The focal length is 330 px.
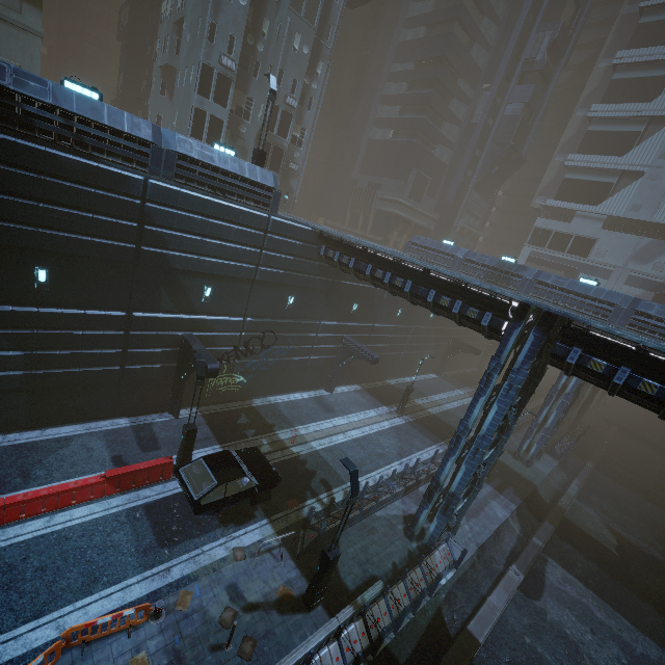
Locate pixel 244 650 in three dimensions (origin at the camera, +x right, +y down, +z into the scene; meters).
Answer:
(-2.64, 9.59, 10.02)

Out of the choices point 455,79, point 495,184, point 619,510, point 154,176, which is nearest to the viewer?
point 154,176

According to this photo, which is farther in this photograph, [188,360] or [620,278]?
[620,278]

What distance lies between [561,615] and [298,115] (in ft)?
134

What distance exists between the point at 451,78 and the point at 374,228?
66.2 ft

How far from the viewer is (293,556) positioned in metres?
13.3

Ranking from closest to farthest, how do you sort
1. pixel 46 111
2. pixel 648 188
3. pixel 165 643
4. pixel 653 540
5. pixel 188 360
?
pixel 165 643, pixel 46 111, pixel 188 360, pixel 653 540, pixel 648 188

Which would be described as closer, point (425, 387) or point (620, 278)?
point (425, 387)

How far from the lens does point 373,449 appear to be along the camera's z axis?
2169cm

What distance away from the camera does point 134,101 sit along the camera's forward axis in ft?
117

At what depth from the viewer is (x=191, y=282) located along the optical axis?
1688cm

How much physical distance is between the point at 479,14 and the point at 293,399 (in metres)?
52.1

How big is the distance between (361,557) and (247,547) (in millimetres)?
4806

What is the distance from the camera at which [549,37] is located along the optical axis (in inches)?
1667

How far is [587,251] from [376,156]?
30914mm

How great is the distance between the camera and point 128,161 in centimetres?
1358

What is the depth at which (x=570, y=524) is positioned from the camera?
22.5 m

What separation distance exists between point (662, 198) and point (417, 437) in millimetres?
41713

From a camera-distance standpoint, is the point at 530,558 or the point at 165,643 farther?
the point at 530,558

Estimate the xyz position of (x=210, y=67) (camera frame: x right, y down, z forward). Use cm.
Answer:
(-924, -2009, 2516)

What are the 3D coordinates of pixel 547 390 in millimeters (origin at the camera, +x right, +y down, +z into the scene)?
(31378, 8433, 48625)

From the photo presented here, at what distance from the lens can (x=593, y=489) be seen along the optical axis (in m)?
27.8

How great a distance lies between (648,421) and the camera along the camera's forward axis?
164 feet
